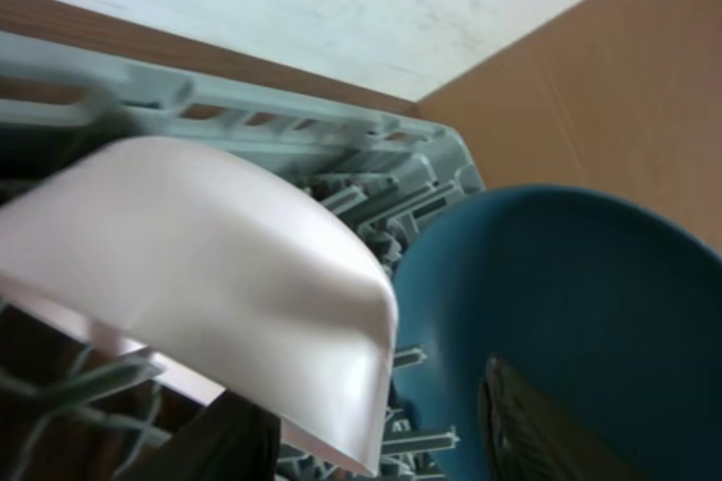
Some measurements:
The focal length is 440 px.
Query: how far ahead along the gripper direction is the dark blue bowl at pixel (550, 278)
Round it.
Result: Around 14 cm forward.
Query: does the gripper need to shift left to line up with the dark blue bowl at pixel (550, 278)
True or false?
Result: false
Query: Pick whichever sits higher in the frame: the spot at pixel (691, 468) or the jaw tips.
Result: In the frame, the jaw tips appear higher than the spot at pixel (691, 468).
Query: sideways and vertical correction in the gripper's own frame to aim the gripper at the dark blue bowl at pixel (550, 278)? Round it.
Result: You'd move 10 cm right and 5 cm down.
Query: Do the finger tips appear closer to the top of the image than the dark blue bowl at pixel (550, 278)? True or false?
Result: False.
